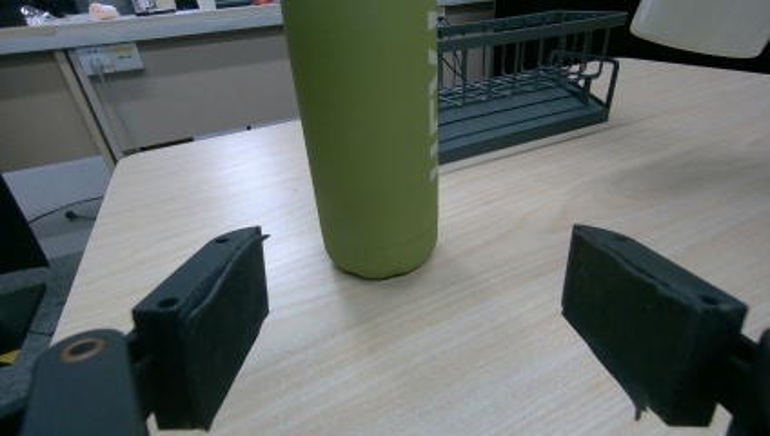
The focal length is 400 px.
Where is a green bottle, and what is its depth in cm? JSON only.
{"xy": [362, 40], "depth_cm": 16.1}
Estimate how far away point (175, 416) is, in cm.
6.8
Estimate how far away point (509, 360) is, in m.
0.175
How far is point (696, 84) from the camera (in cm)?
52.6
